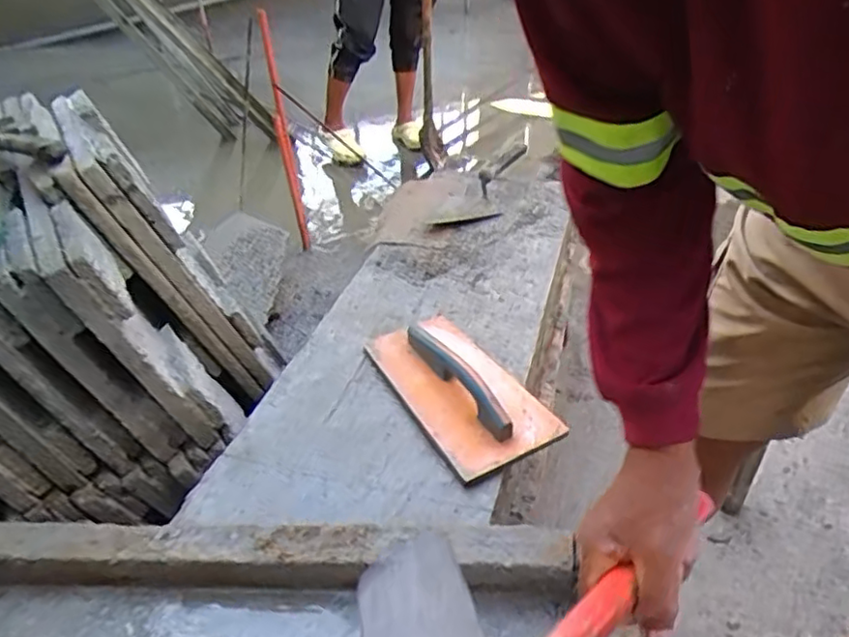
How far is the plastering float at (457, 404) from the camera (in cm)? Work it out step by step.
Opposite edges: (416, 323), (518, 460)
Actual size ~ 23.8 cm
Size in the image = sqrt((518 - 416)**2 + (460 - 323)**2) = 171 px
Focal length ~ 640 px
Distance from the camera = focal length * actual size / size in the image = 640 * 23.8 / 171 = 89.1 cm
